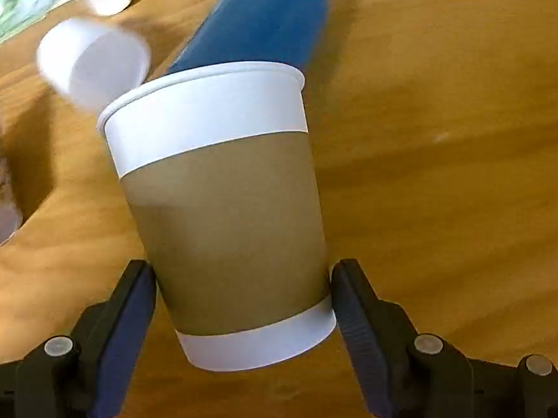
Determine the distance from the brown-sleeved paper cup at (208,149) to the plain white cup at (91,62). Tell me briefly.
About 19.2 centimeters.
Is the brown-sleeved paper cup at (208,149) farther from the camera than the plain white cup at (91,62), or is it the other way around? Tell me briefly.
I think the plain white cup.
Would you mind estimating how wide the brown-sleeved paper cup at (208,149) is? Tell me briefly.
I'd say 5.1 centimeters.
